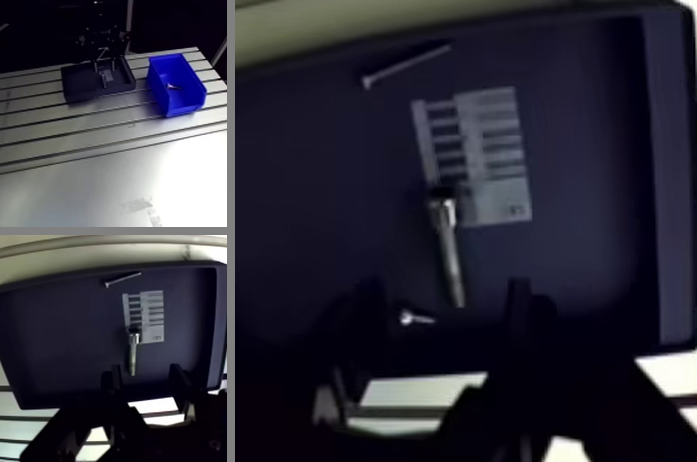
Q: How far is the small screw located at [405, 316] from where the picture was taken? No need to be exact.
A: About 236 mm.
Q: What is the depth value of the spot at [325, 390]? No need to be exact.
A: That's 122 mm.
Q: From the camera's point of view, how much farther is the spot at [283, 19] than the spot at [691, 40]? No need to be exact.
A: Roughly 42 mm.
